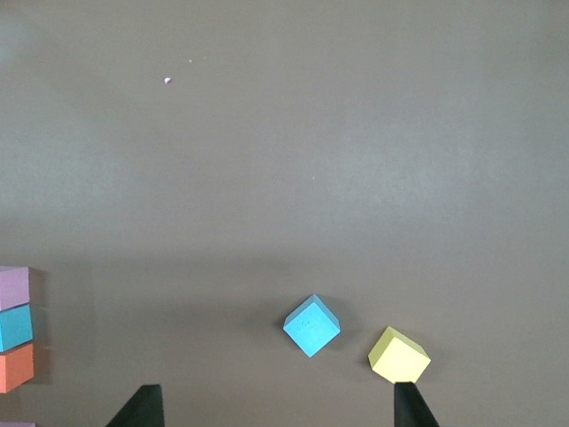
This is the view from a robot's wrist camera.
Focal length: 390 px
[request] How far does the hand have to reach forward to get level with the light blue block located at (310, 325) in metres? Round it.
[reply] 0.40
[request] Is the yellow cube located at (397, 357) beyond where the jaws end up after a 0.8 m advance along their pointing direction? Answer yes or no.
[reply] no
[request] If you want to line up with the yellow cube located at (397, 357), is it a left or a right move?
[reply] right
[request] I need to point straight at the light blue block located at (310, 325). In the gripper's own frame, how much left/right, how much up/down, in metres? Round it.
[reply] right: 0.02, down: 0.10
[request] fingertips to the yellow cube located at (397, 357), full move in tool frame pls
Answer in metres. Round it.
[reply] right: 0.15, down: 0.15, forward: 0.39
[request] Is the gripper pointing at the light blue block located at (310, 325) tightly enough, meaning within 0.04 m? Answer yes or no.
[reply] no
